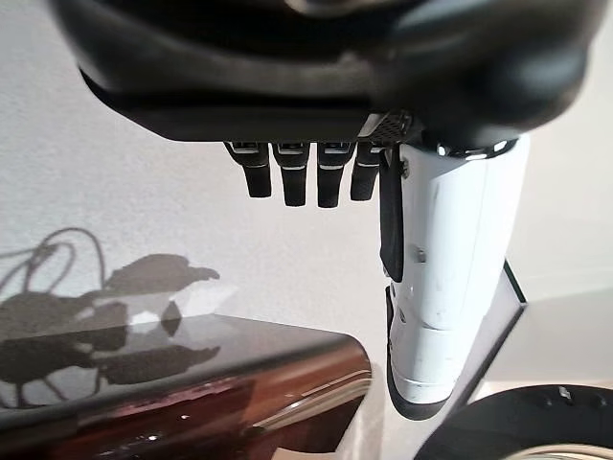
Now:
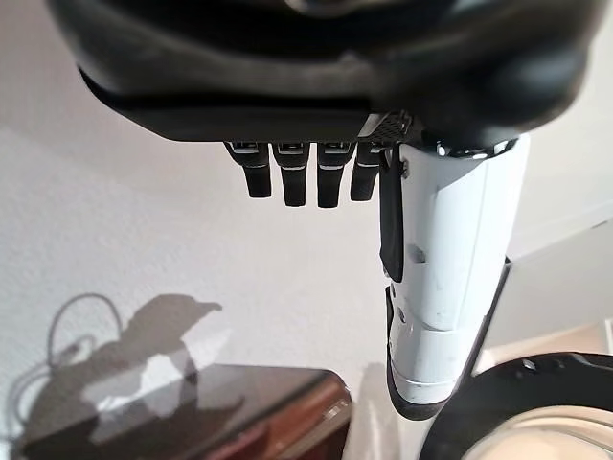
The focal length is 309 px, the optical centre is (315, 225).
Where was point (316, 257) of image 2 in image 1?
[335, 240]
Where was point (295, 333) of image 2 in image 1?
[298, 310]
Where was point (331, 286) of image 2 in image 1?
[344, 273]
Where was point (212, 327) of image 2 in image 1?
[217, 279]
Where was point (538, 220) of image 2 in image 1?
[564, 265]
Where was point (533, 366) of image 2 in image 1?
[567, 395]
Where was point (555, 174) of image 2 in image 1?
[593, 221]
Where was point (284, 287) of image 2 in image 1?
[298, 261]
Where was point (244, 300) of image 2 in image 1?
[255, 262]
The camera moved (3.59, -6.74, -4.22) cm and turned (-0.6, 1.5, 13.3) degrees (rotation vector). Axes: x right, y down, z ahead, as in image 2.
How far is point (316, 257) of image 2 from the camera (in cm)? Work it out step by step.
Same point in image 1: (335, 240)
Lens distortion: small
Without the rotation = (335, 240) rotated by (0.6, -1.5, -13.3) degrees = (329, 233)
Parallax in y = 233 − 257 = -24 px
Pixels from centre = 233 − 225 = 8 px
Depth = (focal length × move down − pixels from centre × move ahead) ÷ parallax = (309 × (-6.74) − 8 × (-4.22)) ÷ (-24) = (-2082.66 − (-33.76)) ÷ (-24) = -2048.9 ÷ (-24) = 85.4 cm
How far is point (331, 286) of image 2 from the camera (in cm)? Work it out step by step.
Same point in image 1: (344, 273)
Lens distortion: small
Without the rotation = (344, 273) rotated by (0.6, -1.5, -13.3) degrees = (346, 263)
Parallax in y = 263 − 286 = -23 px
Pixels from centre = 263 − 225 = 38 px
Depth = (focal length × move down − pixels from centre × move ahead) ÷ parallax = (309 × (-6.74) − 38 × (-4.22)) ÷ (-23) = (-2082.66 − (-160.36)) ÷ (-23) = -1922.3 ÷ (-23) = 83.6 cm
